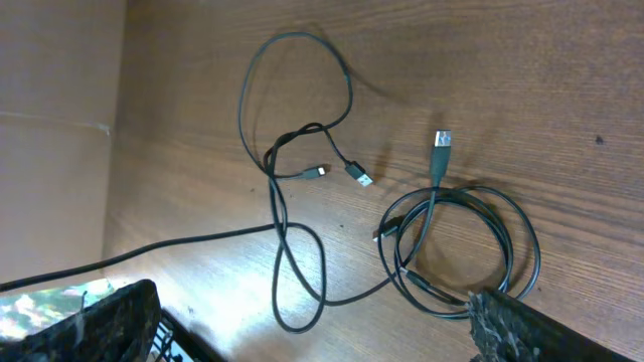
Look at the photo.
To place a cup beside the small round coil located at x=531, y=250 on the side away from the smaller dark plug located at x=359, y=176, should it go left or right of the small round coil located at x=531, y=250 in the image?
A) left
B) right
B
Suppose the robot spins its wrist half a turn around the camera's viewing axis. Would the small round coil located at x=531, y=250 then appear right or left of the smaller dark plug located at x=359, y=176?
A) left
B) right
A
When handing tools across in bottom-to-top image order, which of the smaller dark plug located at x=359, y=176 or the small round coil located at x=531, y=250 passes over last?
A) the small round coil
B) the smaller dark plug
B
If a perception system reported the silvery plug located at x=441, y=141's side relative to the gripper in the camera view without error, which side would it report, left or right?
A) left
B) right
B
